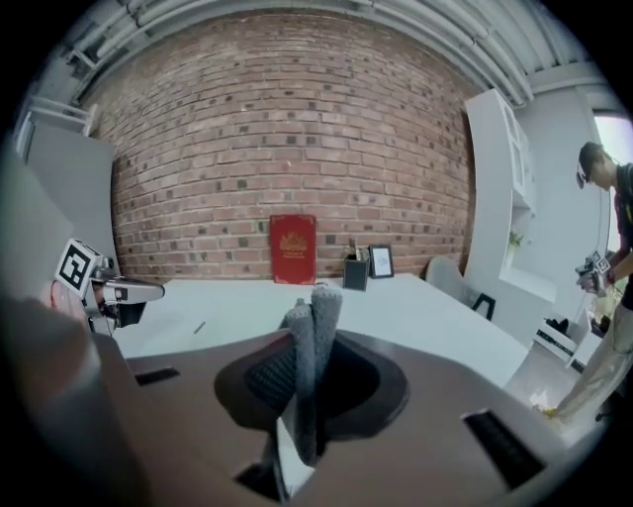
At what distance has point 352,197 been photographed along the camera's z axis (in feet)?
2.001

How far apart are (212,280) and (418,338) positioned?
31.56 inches

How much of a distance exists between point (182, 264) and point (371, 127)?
1.084 meters

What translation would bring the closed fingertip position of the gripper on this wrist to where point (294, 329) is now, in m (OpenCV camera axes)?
(-0.009, -0.007, -0.020)

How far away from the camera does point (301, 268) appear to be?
1.883 ft

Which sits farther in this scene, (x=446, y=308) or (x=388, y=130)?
(x=388, y=130)

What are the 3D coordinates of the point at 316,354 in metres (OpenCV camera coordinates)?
(-0.002, 0.068, 0.090)

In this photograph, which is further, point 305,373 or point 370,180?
point 370,180

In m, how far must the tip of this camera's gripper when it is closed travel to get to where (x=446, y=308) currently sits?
0.545

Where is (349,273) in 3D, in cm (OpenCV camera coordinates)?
(10.9, 6.8, 53.6)

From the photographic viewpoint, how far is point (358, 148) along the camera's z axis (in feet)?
1.822

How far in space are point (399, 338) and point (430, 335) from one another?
9.3 cm

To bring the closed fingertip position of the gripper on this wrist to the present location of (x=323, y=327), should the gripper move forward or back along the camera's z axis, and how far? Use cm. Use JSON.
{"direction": "back", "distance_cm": 1.9}

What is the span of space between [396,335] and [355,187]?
0.565 m

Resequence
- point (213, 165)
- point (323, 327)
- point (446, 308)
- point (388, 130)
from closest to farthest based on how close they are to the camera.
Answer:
1. point (323, 327)
2. point (446, 308)
3. point (213, 165)
4. point (388, 130)

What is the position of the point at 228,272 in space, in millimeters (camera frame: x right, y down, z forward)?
(-407, 79, 605)

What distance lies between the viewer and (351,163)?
57.2cm

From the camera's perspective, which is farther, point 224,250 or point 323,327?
point 224,250

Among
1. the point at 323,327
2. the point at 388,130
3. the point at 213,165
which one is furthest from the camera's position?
the point at 388,130

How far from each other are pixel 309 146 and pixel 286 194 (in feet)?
0.733

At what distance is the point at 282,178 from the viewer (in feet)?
1.791

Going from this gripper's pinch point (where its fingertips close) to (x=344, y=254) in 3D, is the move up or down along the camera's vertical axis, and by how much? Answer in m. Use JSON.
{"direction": "up", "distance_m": 0.054}

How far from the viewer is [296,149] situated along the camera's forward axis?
522 mm

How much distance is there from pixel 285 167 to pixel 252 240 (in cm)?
32.3

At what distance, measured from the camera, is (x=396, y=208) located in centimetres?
65.4

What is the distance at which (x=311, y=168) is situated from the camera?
553 millimetres

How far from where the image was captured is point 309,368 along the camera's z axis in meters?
0.089
